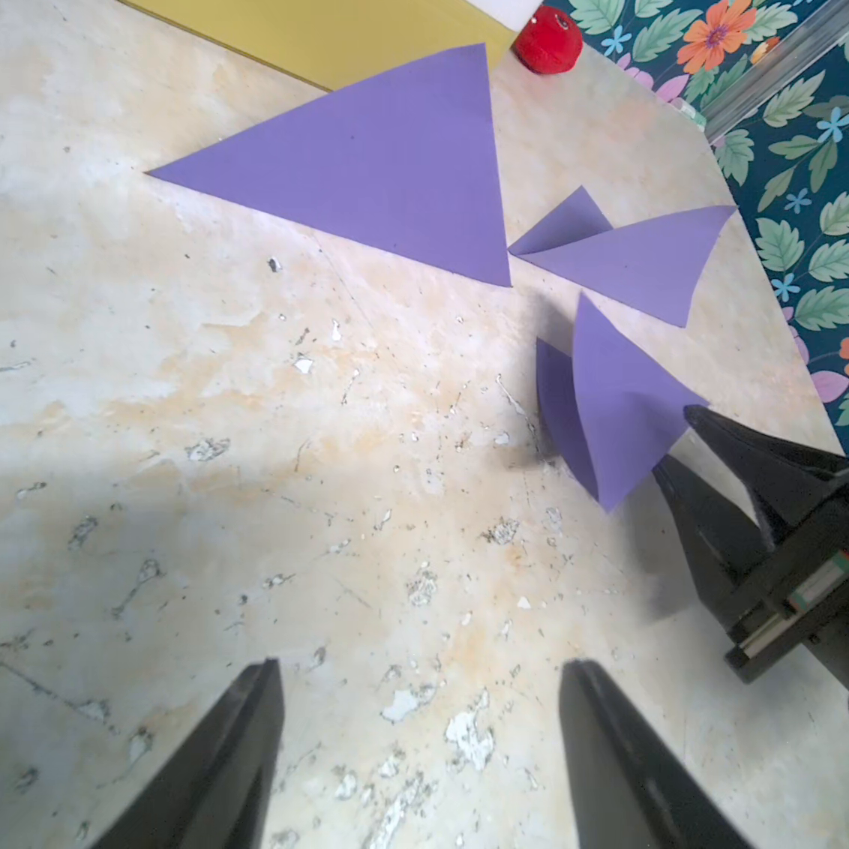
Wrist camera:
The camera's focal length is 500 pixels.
The triangle at (614,408) within 0.1m of the fingers' ends? Reply YES or NO. -> NO.
